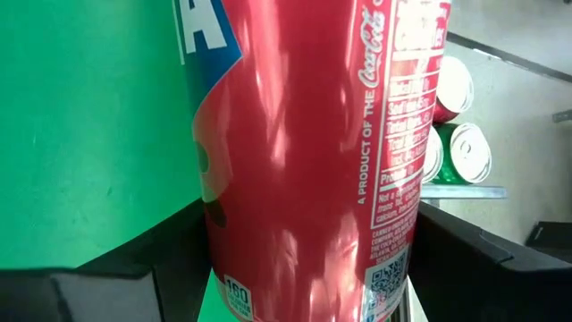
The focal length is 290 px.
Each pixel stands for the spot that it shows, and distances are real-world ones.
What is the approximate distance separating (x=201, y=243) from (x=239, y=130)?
39 millimetres

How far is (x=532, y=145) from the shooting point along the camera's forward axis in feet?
6.76

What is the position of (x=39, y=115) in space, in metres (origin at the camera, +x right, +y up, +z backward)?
(-0.239, 0.042, -0.281)

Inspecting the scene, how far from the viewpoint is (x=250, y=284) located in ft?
0.25

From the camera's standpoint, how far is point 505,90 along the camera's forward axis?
6.672 ft

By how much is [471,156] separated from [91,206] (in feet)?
1.21

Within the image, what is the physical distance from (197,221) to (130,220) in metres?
0.26

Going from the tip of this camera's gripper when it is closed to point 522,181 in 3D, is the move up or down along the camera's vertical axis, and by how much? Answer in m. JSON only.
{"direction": "down", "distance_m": 0.132}

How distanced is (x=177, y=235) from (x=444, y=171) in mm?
255

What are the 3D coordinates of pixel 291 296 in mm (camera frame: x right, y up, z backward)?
(2, -35, -74)

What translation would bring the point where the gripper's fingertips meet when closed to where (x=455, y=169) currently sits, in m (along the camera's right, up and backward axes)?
(0.143, 0.009, -0.150)

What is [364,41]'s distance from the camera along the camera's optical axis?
55 mm

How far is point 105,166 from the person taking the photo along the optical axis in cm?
29.7

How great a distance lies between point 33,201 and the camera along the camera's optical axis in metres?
0.27

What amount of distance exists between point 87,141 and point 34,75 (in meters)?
0.08

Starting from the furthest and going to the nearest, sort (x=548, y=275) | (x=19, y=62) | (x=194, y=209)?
(x=19, y=62) > (x=194, y=209) > (x=548, y=275)

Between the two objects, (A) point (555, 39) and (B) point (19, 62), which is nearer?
(B) point (19, 62)

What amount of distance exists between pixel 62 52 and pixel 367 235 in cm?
36.0

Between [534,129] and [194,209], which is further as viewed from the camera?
[534,129]

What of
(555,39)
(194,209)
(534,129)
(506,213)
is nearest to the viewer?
(194,209)

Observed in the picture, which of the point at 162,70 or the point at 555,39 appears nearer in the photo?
the point at 162,70

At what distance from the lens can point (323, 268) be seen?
0.07 metres

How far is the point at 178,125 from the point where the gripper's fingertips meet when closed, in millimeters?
265

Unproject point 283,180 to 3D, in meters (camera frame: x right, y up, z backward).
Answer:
(0.000, -0.005, -0.064)

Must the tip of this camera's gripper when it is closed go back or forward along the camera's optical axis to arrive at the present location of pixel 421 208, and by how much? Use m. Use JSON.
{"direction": "back", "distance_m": 0.019}

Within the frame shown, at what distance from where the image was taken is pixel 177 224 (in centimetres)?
7.8

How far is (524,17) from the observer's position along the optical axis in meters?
2.27
